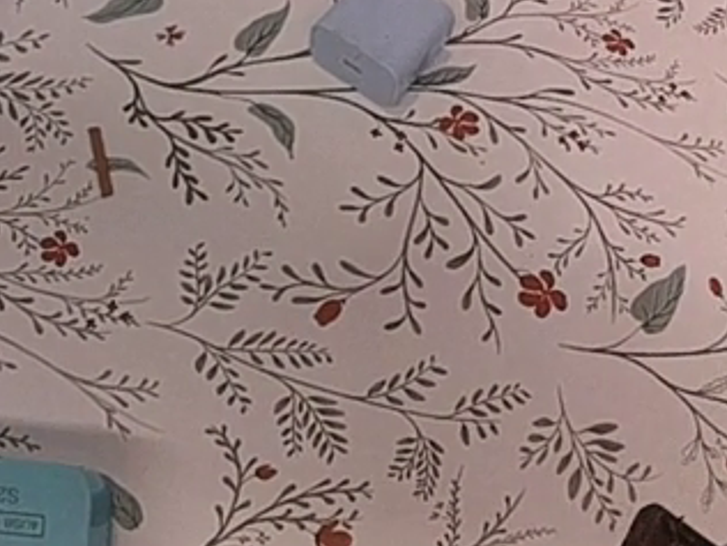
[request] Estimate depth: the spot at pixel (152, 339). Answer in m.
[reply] 0.269 metres.
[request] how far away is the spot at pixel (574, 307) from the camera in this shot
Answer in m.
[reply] 0.289 metres.
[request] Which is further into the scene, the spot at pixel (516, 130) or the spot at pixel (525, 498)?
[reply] The spot at pixel (516, 130).
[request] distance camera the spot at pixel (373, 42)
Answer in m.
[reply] 0.287 metres.
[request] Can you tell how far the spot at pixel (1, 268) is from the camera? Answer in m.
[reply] 0.270 metres.
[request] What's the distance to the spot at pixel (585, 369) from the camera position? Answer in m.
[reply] 0.282 metres.
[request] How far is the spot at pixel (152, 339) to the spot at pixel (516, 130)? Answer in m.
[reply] 0.164 metres.
